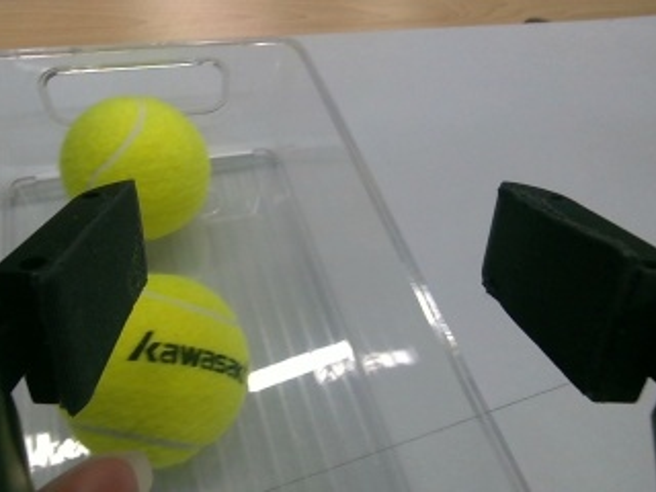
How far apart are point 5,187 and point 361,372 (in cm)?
20.9

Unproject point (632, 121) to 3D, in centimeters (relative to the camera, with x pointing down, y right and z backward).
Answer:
(-10.0, 24.5, -38.2)

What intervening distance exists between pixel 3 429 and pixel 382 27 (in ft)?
1.49

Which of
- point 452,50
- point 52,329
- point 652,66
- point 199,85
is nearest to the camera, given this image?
point 52,329

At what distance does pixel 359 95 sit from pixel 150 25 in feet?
0.62

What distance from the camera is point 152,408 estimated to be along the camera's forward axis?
137 mm

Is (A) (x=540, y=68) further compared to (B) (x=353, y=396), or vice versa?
(A) (x=540, y=68)

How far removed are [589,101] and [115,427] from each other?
1.369ft

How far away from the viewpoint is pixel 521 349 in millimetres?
239

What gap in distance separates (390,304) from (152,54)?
167 mm

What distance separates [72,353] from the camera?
0.227 ft

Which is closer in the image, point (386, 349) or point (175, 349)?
point (175, 349)

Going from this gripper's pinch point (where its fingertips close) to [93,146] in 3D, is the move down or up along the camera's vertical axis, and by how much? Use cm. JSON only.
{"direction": "up", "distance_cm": 3.6}

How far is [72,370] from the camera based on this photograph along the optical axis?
7.0cm

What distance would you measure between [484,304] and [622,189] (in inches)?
6.39

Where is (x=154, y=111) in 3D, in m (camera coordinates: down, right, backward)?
(-0.057, -0.074, -0.183)

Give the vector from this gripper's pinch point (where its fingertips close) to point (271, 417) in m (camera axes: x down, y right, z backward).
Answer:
(0.077, -0.019, -0.080)

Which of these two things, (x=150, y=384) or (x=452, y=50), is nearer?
(x=150, y=384)

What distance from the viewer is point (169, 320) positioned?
0.470 ft

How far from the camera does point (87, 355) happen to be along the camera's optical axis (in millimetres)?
73

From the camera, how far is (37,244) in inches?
2.76

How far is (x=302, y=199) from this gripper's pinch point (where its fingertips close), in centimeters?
15.3

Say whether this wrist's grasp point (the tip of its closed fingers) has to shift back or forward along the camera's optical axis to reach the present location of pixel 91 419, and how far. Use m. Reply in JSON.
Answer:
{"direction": "forward", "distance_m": 0.020}

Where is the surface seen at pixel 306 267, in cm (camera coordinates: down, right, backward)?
(1.1, -1.2, -23.4)

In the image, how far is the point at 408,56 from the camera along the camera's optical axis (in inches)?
14.57

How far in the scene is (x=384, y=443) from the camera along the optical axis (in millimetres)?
195

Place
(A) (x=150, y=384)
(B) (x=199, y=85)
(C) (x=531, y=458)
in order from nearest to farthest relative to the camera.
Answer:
(A) (x=150, y=384), (C) (x=531, y=458), (B) (x=199, y=85)
